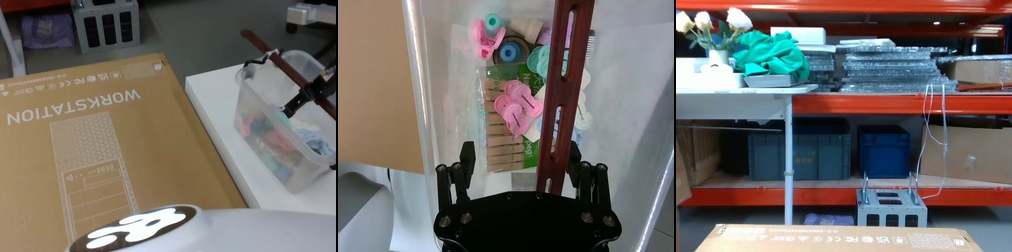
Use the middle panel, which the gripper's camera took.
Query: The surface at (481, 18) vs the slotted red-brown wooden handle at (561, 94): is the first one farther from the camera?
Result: Yes.
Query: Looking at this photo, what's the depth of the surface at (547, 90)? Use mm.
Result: Around 119 millimetres.
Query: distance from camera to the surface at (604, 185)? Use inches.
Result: Around 5.4 inches.
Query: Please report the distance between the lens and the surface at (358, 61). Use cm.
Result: Around 32.3 centimetres.
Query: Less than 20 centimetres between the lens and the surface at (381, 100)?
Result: No.
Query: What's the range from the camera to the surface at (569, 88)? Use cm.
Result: Around 11.7 centimetres.
